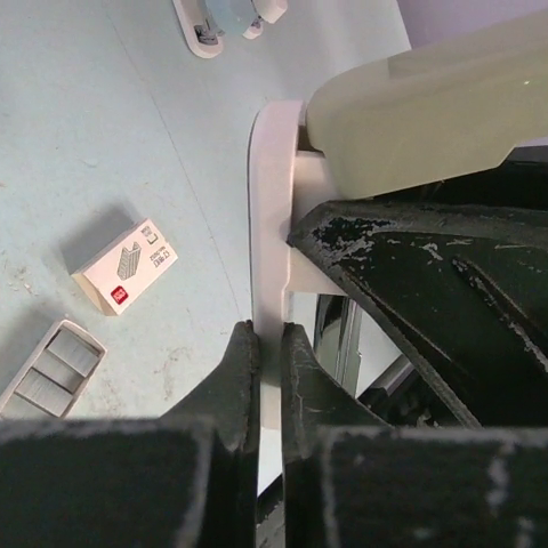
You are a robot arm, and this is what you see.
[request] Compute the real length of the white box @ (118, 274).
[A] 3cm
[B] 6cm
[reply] B
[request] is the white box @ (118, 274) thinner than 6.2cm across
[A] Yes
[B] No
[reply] A
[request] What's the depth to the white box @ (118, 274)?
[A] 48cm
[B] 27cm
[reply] B
